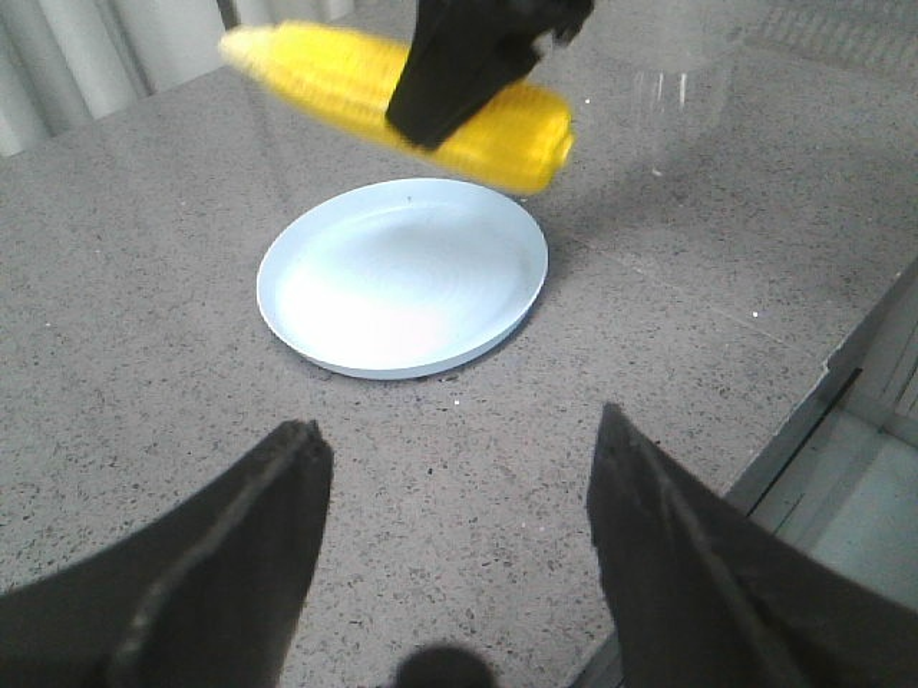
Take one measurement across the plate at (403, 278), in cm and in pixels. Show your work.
Physical size ~ 18.0 cm
Edges: (257, 279), (544, 279)
Apparent size = 544 - 257 = 287 px
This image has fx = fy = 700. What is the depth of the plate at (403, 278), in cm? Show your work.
Depth = focal length * physical size / apparent size = 700 * 18.0 / 287 = 43.9 cm
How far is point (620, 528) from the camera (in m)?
0.11
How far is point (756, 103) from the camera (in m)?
0.59
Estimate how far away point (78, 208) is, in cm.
56.3
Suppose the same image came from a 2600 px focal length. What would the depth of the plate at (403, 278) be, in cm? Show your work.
Depth = focal length * physical size / apparent size = 2600 * 18.0 / 287 = 163.1 cm
